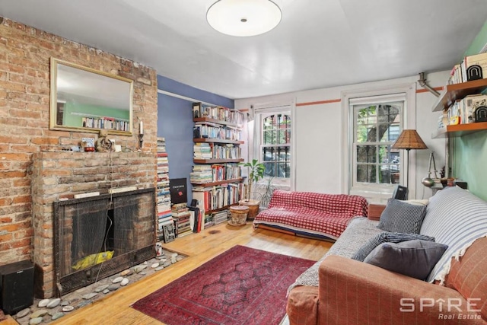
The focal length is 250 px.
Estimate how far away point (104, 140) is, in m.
2.74
